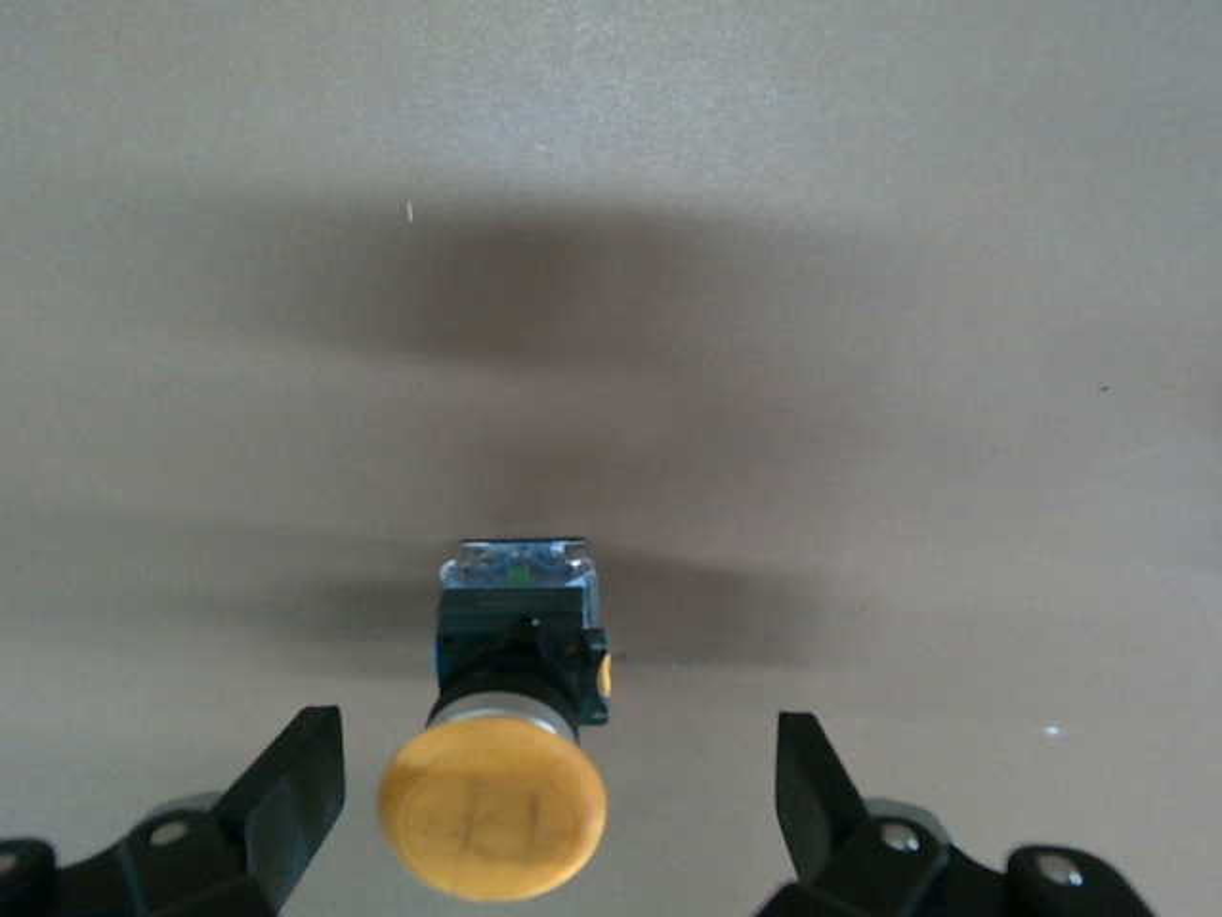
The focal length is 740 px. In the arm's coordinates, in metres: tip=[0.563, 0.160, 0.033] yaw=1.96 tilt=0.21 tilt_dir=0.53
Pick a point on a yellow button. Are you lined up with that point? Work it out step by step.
Yellow button: at (493, 812)
Going straight down, the gripper lands at: (567, 730)
Gap right in the picture ≈ -0.011 m
Gap up in the picture ≈ 0.015 m, ignoring height (the point only appears below the landing spot because of the viewpoint)
Picture right, in the arm's axes = (cos(yaw), sin(yaw)) = (cos(1.96), sin(1.96)) = (-0.379, 0.925)
Picture up, in the arm's axes = (-sin(yaw), cos(yaw)) = (-0.925, -0.379)
Move = gap right × picture right + gap up × picture up = -0.011 × (-0.379, 0.925) + 0.015 × (-0.925, -0.379) = (-0.010, -0.016) m
Target = tip + move = (0.563, 0.160) + (-0.010, -0.016) = (0.553, 0.144) m
Distance to move = √((-0.010)² + (-0.016)²) = 0.019 m
Lined up (within 0.02 m)? 0.019 < 0.02, so yes
